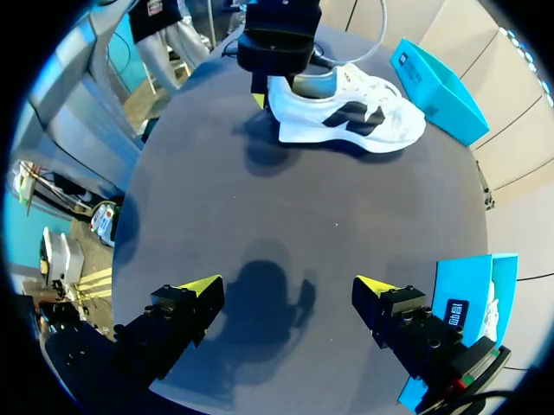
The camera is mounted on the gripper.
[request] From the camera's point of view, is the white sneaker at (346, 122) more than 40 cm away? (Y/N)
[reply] N
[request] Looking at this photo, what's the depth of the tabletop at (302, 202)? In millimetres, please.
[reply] Approx. 279 mm
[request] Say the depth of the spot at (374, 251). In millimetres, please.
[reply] Approx. 271 mm
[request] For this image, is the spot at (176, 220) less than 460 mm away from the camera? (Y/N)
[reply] Y
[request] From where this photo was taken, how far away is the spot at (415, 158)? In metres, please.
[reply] Approx. 0.331 m
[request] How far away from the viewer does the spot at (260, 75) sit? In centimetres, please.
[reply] Approx. 20.0 cm
